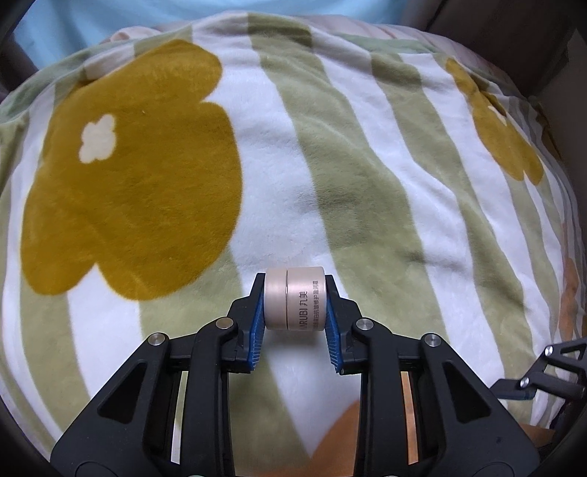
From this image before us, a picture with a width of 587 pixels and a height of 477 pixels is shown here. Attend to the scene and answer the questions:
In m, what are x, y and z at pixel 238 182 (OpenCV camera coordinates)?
(-0.033, -0.034, 0.133)

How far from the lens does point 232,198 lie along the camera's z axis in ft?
0.429

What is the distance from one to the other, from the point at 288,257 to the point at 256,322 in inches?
2.13

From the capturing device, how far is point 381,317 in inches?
5.25

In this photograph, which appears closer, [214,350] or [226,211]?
[214,350]

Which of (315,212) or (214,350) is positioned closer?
(214,350)

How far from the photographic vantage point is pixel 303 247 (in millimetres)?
137

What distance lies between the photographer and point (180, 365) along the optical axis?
0.066 metres

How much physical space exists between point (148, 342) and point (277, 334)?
7.0 cm

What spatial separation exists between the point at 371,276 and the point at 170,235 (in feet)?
0.423

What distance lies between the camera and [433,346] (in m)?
0.065

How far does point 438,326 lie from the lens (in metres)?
0.139

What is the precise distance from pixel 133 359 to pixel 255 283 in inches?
2.68

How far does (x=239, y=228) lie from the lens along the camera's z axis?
0.422 feet

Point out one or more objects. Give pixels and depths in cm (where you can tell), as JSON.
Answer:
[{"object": "small beige cosmetic jar", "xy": [295, 303], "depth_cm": 10.0}, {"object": "flowered blanket", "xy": [331, 164]}]

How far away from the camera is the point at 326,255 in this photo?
0.460ft

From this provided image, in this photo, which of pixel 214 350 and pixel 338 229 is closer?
pixel 214 350

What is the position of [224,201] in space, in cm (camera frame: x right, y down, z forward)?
(-4.1, -2.2, 13.0)
